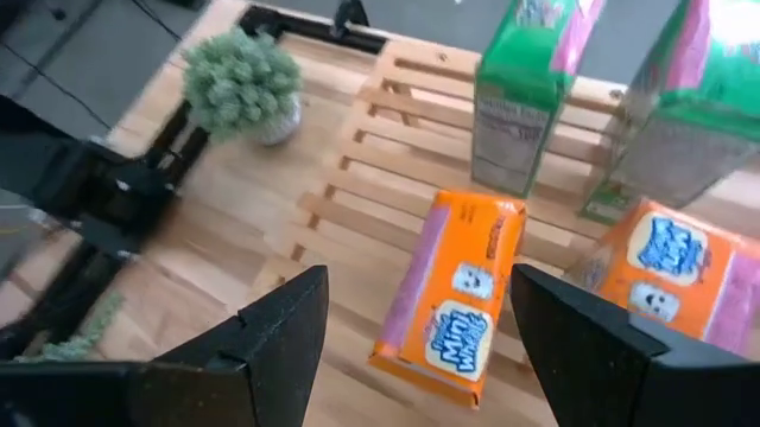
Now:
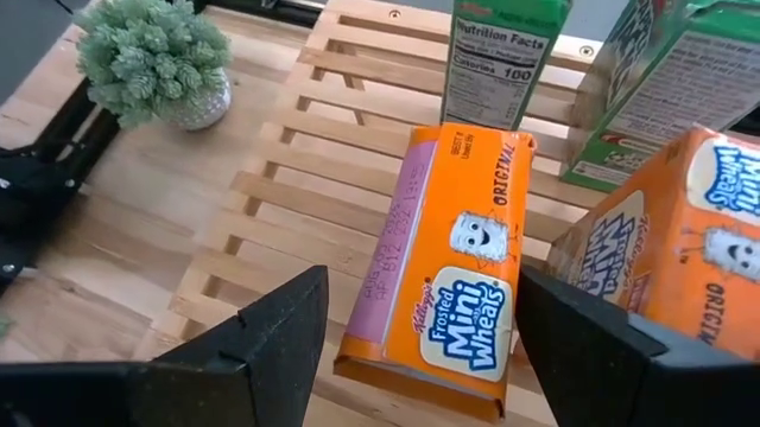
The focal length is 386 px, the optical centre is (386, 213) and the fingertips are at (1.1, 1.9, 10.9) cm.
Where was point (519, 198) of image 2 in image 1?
[506, 254]
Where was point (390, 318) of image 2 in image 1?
[407, 331]
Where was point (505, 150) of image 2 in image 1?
[498, 218]
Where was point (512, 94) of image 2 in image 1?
[526, 149]
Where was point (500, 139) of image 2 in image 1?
[496, 209]
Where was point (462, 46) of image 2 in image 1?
[483, 113]
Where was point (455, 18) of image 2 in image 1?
[476, 94]
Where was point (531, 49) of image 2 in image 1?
[536, 120]
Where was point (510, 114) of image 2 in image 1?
[526, 163]
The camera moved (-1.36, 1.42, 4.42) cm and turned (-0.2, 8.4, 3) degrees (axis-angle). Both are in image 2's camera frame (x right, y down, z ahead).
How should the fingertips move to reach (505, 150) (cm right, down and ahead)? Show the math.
In image 1: (498, 218)
Lens distortion: small
With the camera's turn undone = (498, 218) rotated by (0.2, -8.4, -3) degrees = (439, 212)
Disparity in x = 439 - 505 = -66 px
Pixels from centre = 439 - 386 = 53 px
Depth = (focal length × move right - pixels from centre × move ahead) / disparity = (386 × (-1.36) - 53 × 4.42) / (-66) = (-524.96 - 234.26) / (-66) = -759.22 / (-66) = 11.5 cm
Right of the camera = (x - centre x) × depth / focal length = (505 - 386) × 11.5 / 386 = 3.5 cm
Down from the camera = (y - centre y) × depth / focal length = (150 - 213) × 11.5 / 386 = -1.9 cm
From the fingertips = (right, down, depth) - fingertips = (3.5, -1.9, 11.5) - (1.1, 1.9, 10.9) = (2.4, -3.8, 0.6) cm
Between the fingers? no
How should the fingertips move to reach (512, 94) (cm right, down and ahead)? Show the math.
In image 1: (526, 149)
Lens distortion: small
With the camera's turn undone = (526, 149) rotated by (0.2, -8.4, -3) degrees = (461, 145)
Disparity in x = 461 - 512 = -51 px
Pixels from centre = 461 - 386 = 75 px
Depth = (focal length × move right - pixels from centre × move ahead) / disparity = (386 × (-1.36) - 75 × 4.42) / (-51) = (-524.96 - 331.5) / (-51) = -856.46 / (-51) = 16.8 cm
Right of the camera = (x - centre x) × depth / focal length = (512 - 386) × 16.8 / 386 = 5.5 cm
Down from the camera = (y - centre y) × depth / focal length = (94 - 213) × 16.8 / 386 = -5.2 cm
From the fingertips = (right, down, depth) - fingertips = (5.5, -5.2, 16.8) - (1.1, 1.9, 10.9) = (4.4, -7.1, 5.9) cm
Between the fingers? no
